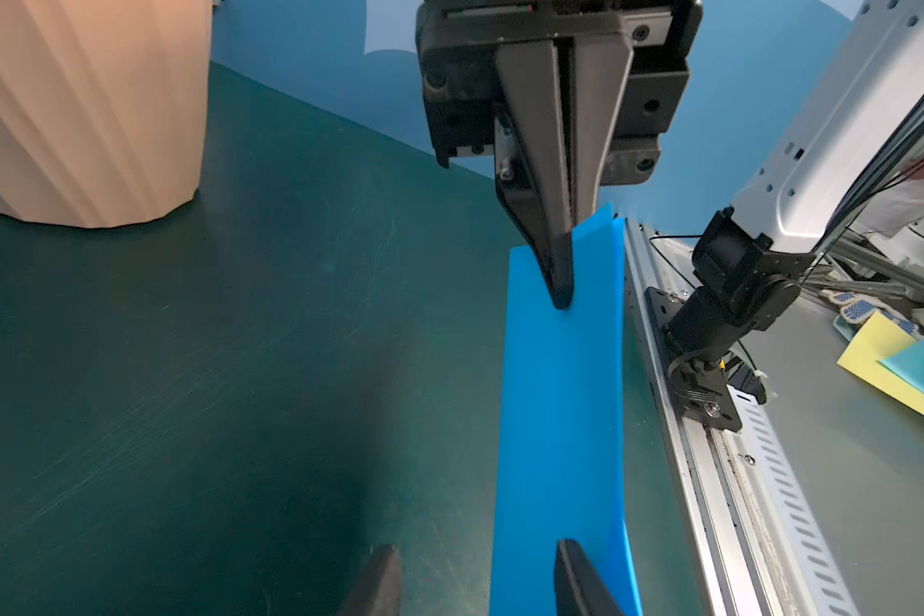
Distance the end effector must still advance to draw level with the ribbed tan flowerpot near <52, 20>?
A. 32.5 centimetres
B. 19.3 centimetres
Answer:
B.
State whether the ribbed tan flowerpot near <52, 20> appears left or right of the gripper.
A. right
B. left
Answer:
B.
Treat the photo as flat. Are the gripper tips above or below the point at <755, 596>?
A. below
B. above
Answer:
B.
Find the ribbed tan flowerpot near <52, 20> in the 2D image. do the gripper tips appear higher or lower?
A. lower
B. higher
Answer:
A.
